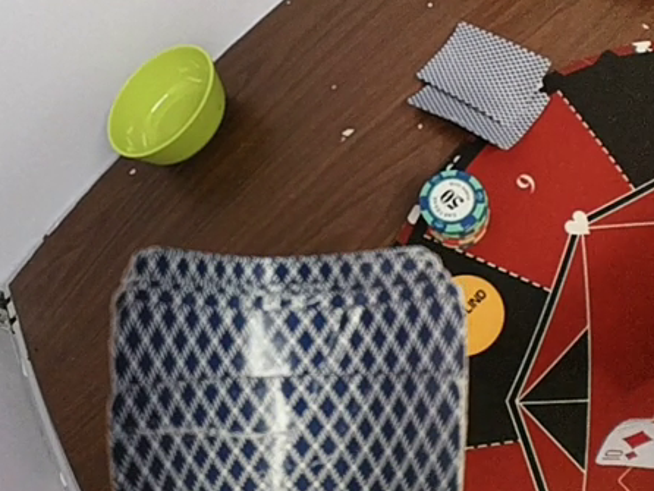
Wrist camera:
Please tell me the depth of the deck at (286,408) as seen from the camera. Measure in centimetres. Along the camera's viewing axis, the deck at (286,408) is 6.0 centimetres out.
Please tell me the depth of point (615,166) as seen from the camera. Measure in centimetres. Along the camera's viewing axis, point (615,166) is 27.9 centimetres out.
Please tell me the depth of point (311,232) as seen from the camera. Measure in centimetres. Along the camera's viewing axis, point (311,232) is 34.7 centimetres out.
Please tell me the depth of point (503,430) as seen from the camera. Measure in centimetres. Along the camera's viewing axis, point (503,430) is 25.7 centimetres out.
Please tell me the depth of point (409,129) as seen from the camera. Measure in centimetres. Along the camera's viewing axis, point (409,129) is 34.4 centimetres out.
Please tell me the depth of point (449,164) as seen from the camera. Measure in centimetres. Along the camera's viewing axis, point (449,164) is 32.2 centimetres out.
